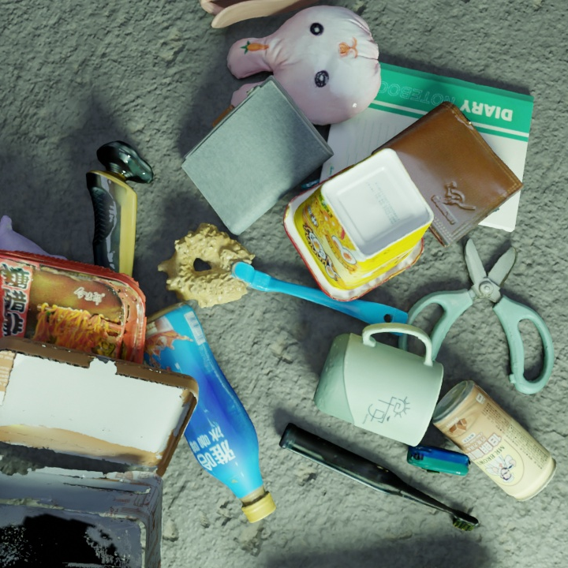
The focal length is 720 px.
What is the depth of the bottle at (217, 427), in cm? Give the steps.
Edges: (158, 313), (263, 519)
Actual span across the line of sight ≈ 22.3 cm
Span in pixels = √((263 - 158)² + (519 - 313)²) = 231 px
Distance from the camera = focal length · actual span / span in pixels = 720 · 22.3 / 231 = 69.5 cm
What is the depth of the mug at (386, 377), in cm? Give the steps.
Edges: (327, 355), (439, 396)
Actual span across the line of sight ≈ 11.3 cm
Span in pixels = √((439 - 327)² + (396 - 355)²) = 119 px
Distance from the camera = focal length · actual span / span in pixels = 720 · 11.3 / 119 = 68.4 cm
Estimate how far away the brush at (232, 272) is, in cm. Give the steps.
Edges: (194, 230), (402, 323)
Actual span across the line of sight ≈ 22.7 cm
Span in pixels = √((402 - 194)² + (323 - 230)²) = 228 px
Distance from the camera = focal length · actual span / span in pixels = 720 · 22.7 / 228 = 71.7 cm
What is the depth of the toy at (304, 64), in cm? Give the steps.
Edges: (227, 65), (380, 65)
Actual span across the line of sight ≈ 15.5 cm
Span in pixels = 380 - 227 = 153 px
Distance from the camera = focal length · actual span / span in pixels = 720 · 15.5 / 153 = 72.9 cm
